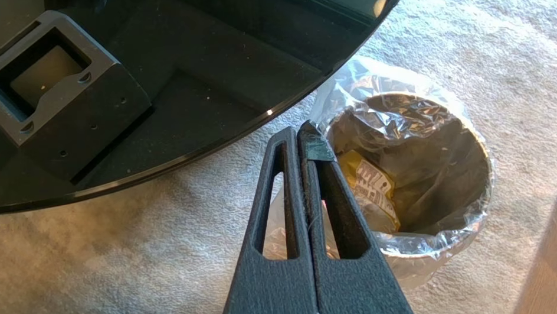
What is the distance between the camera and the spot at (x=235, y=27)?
Looks like 33.5 centimetres.
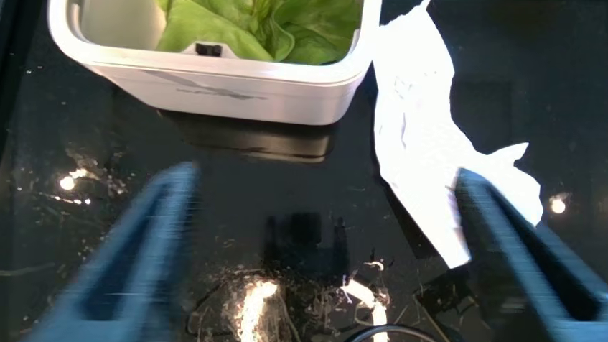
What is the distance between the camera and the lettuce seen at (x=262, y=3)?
Looks like 27.3 centimetres.
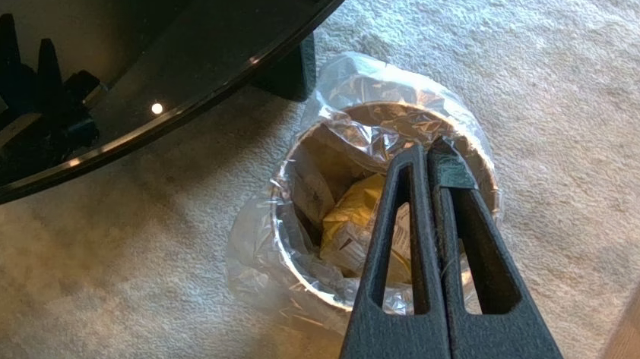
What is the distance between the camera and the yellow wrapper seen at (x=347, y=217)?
Looks like 45.4 centimetres.
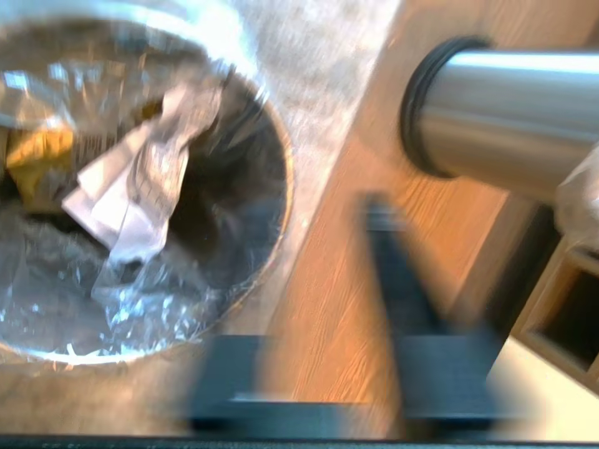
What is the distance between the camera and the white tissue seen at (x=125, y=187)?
Looks like 30.6 centimetres.
